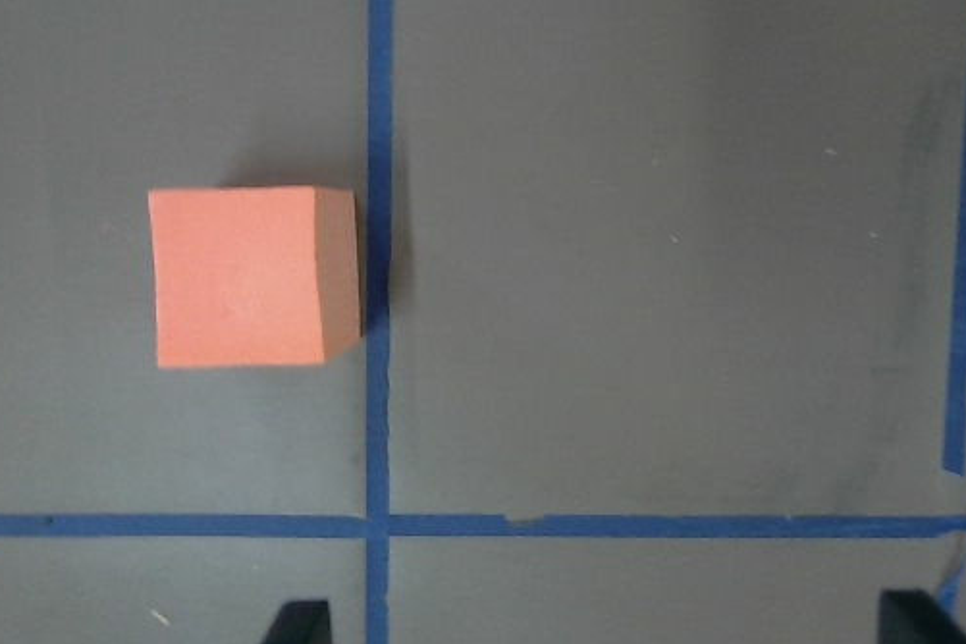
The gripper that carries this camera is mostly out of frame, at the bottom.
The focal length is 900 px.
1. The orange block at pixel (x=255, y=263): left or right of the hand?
Pretty sure it's left.
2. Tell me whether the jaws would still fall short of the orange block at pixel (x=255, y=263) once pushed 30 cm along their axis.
no
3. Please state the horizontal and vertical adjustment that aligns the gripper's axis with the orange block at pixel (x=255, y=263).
Shift 10.8 cm to the left and 5.0 cm up.
